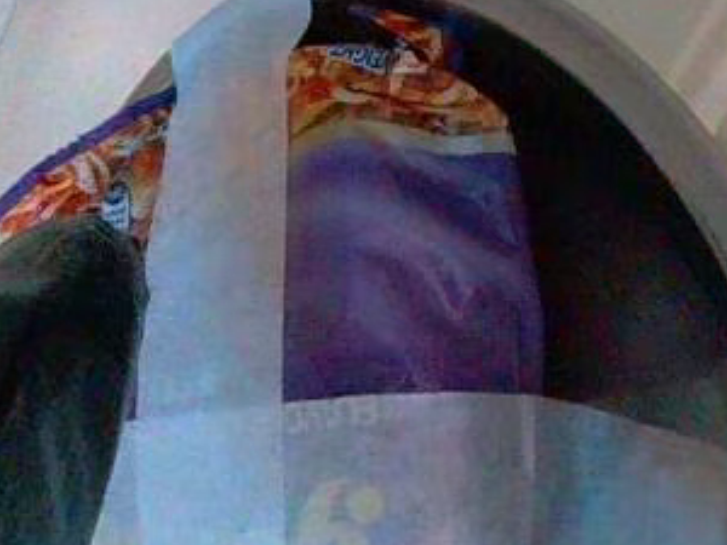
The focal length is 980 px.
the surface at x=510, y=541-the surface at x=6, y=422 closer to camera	the surface at x=6, y=422
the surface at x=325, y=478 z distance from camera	10 cm
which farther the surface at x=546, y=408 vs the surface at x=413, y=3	the surface at x=413, y=3
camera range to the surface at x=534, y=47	11 cm
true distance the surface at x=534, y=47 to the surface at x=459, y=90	1 cm
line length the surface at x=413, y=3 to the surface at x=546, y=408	5 cm
